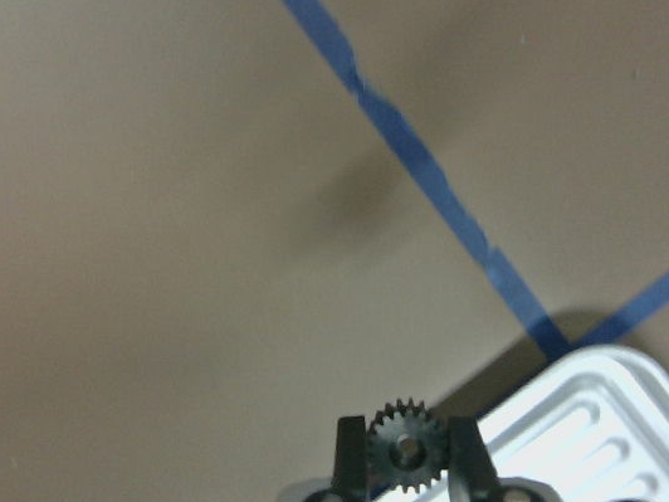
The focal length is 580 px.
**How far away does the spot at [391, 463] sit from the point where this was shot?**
around 13.5 centimetres

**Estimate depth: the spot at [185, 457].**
around 23.4 centimetres

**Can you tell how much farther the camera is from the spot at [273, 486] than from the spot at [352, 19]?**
around 4.1 centimetres

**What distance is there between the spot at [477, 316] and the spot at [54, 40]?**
around 17.6 centimetres

